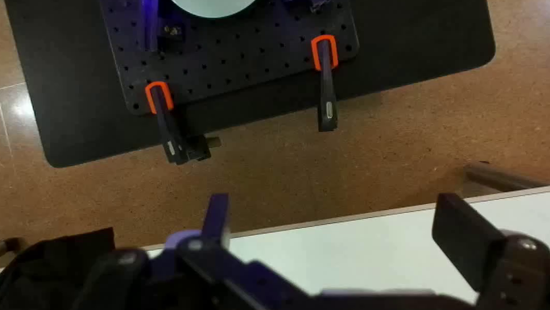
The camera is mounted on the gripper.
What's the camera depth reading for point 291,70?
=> 0.521 m
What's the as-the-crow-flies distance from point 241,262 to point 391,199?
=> 1.332 m
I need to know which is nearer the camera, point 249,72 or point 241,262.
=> point 241,262
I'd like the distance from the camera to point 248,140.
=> 1.376 m
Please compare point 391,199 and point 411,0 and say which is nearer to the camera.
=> point 411,0
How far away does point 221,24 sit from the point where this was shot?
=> 0.523 m
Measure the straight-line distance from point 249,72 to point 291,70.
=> 0.057 m
